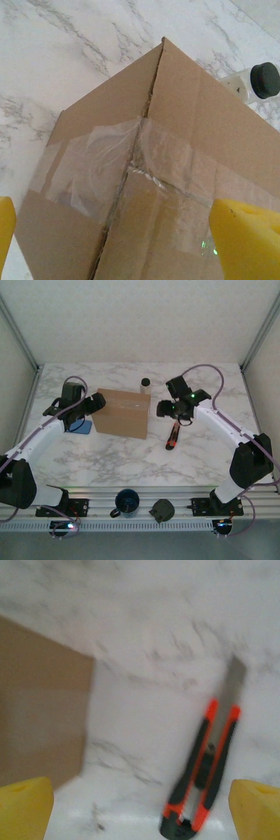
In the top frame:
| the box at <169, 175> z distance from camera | 9.7 centimetres |
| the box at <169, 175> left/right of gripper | right |
